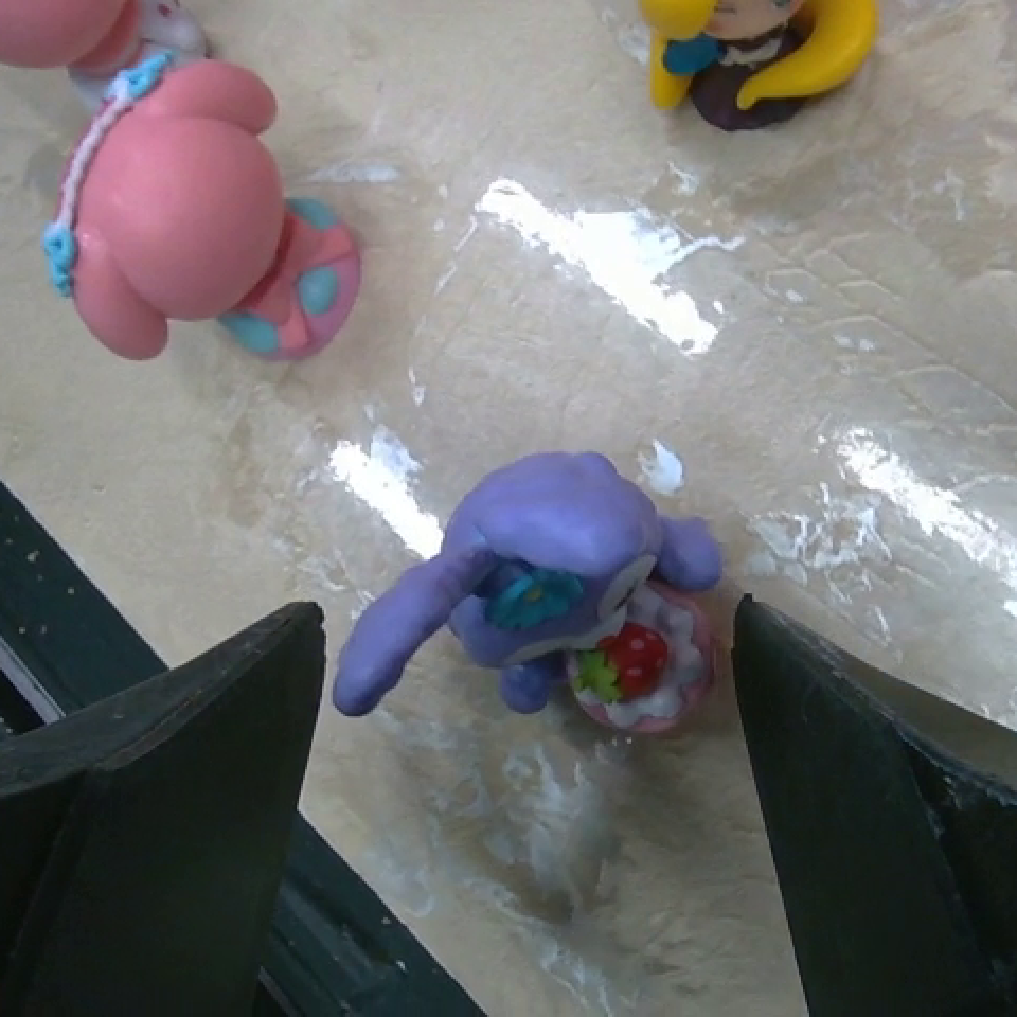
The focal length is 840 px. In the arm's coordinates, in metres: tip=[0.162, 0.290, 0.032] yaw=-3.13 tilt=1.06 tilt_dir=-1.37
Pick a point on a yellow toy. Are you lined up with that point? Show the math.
Yellow toy: at (757, 54)
Where the gripper would land if it went straight down: (524, 621)
Error right in the picture ≈ 0.044 m
Error up in the picture ≈ 0.100 m
Picture right, in the arm's axes = (cos(yaw), sin(yaw)) = (cos(-3.13), sin(-3.13)) = (-1.000, -0.012)
Picture up, in the arm's axes = (-sin(yaw), cos(yaw)) = (0.012, -1.000)
Move = error right × picture right + error up × picture up = 0.044 × (-1.000, -0.012) + 0.100 × (0.012, -1.000) = (-0.043, -0.101) m
Target = tip + move = (0.162, 0.290) + (-0.043, -0.101) = (0.119, 0.189) m
Distance to move = √((-0.043)² + (-0.101)²) = 0.110 m
Lined up (within 0.02 m)? 0.110 ≥ 0.02, so no
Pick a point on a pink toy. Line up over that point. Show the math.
Pink toy: at (179, 227)
Where the gripper would land if it went straight down: (524, 621)
Error right in the picture ≈ -0.054 m
Error up in the picture ≈ 0.068 m
Picture right, in the arm's axes = (cos(yaw), sin(yaw)) = (cos(-3.13), sin(-3.13)) = (-1.000, -0.012)
Picture up, in the arm's axes = (-sin(yaw), cos(yaw)) = (0.012, -1.000)
Move = error right × picture right + error up × picture up = -0.054 × (-1.000, -0.012) + 0.068 × (0.012, -1.000) = (0.055, -0.067) m
Target = tip + move = (0.162, 0.290) + (0.055, -0.067) = (0.217, 0.223) m
Distance to move = √(0.055² + (-0.067)²) = 0.087 m
Already lined up (within 0.02 m)? 0.087 ≥ 0.02, so no
